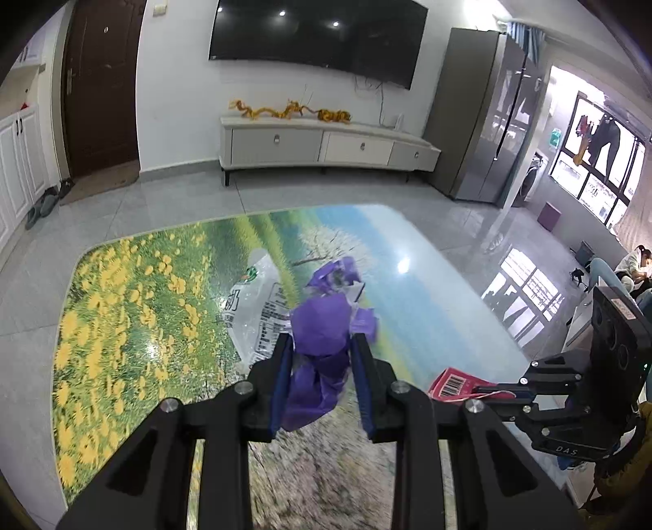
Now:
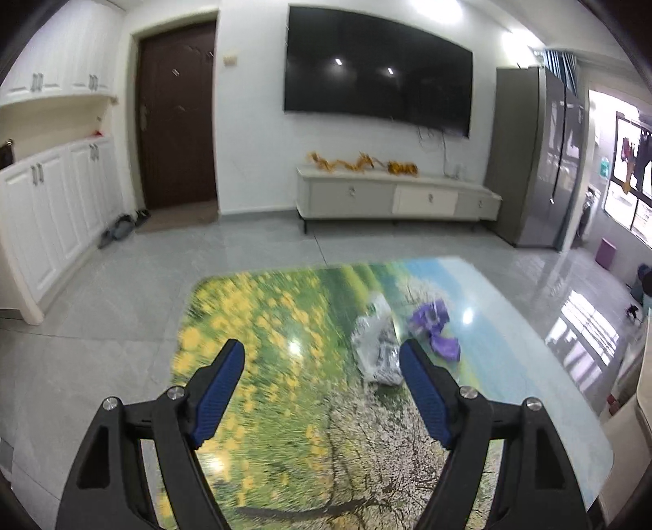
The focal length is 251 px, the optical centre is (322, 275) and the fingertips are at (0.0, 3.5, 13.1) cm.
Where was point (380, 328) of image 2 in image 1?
[264, 299]
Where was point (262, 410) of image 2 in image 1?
[132, 411]
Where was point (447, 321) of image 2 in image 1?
[358, 284]
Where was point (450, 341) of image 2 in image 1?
[365, 312]
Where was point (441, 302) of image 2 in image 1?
[351, 260]
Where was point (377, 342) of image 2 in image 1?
[260, 318]
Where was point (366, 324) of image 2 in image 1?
[243, 295]
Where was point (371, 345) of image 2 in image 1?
[250, 322]
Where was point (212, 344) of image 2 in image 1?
[87, 329]
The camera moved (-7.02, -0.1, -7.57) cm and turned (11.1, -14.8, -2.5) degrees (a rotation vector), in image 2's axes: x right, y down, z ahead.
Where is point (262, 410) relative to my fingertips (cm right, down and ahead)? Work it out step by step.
In image 1: (132, 411)
Lens distortion: too large to triangulate
Depth by eye ≈ 23.9 cm
Right of the camera ≈ -6.5 cm
Down from the camera ≈ 14.8 cm
Offset = (right, down, depth) - fingertips = (-6.5, 14.8, 23.9) - (0.0, 3.5, 13.1) = (-6.5, 11.3, 10.8) cm
Would closing now pinch that exact spot? no
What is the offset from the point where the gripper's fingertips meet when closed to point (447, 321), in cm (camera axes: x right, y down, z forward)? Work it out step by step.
In image 1: (358, 284)
Lens distortion: too large to triangulate
Depth by eye ≈ 30.3 cm
Right of the camera ≈ 16.8 cm
Down from the camera ≈ 6.2 cm
Offset = (right, down, depth) - fingertips = (16.8, 6.2, 30.3) - (0.0, 3.5, 13.1) = (16.8, 2.7, 17.2) cm
Would closing now pinch that exact spot? no
